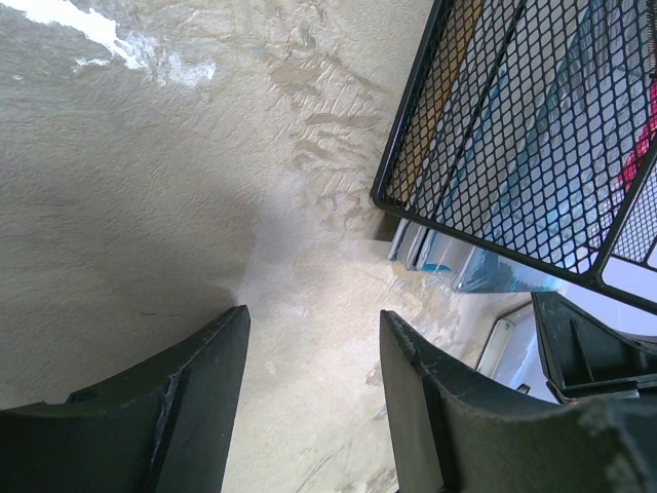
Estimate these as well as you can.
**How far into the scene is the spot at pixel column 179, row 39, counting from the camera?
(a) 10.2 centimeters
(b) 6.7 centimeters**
(a) 10.2 centimeters

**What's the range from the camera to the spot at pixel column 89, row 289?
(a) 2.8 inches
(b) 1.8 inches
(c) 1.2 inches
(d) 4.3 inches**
(d) 4.3 inches

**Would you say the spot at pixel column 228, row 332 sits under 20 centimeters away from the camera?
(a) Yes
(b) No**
(a) Yes

